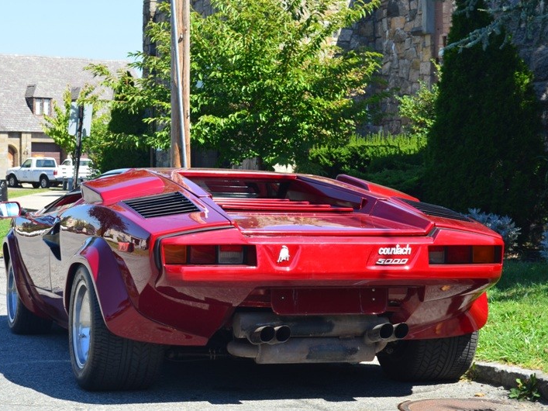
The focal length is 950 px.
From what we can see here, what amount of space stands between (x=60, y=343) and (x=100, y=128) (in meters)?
32.7

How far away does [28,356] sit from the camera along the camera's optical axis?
6651mm

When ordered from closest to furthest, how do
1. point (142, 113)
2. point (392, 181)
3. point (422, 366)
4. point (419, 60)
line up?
point (422, 366) < point (392, 181) < point (419, 60) < point (142, 113)

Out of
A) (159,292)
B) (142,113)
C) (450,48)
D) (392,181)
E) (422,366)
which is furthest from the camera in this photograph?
(142,113)

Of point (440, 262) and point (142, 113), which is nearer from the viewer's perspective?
point (440, 262)

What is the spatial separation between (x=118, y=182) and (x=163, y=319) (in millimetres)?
1192

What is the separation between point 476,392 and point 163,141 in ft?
33.4

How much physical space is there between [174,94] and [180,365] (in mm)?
6415

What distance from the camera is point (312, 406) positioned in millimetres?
5276

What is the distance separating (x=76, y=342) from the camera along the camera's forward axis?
5.61 metres

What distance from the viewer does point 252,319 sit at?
498cm

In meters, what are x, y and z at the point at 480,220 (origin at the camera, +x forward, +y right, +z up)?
(11.07, 2.40, -0.18)

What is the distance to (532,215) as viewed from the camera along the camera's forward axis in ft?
37.9

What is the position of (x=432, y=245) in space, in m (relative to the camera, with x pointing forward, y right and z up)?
(5.08, 0.85, -0.21)

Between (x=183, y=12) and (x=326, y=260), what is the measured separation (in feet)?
26.9

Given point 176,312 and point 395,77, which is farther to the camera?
point 395,77

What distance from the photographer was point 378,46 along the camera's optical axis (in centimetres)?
2126

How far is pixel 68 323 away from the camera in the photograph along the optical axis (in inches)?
232

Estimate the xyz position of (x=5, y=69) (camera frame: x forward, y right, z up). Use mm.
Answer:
(70112, -19970, 10101)

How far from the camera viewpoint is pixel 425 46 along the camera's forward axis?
776 inches

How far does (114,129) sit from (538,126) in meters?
19.0

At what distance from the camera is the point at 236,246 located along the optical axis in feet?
15.6
